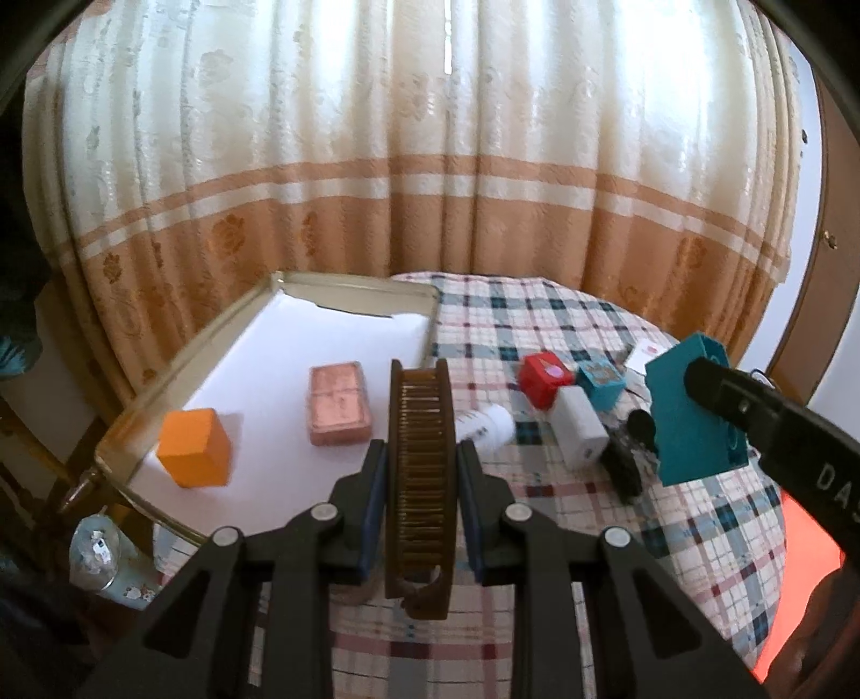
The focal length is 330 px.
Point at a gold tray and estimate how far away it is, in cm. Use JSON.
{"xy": [168, 389], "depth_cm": 20.4}
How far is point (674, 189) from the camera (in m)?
0.412
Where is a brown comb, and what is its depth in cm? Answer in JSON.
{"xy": [422, 469], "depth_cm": 10.6}
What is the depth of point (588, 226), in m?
0.420
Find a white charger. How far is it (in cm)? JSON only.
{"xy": [580, 433], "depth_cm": 20.0}
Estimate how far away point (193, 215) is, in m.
0.444
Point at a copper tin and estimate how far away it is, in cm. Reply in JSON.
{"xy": [338, 408], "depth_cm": 22.5}
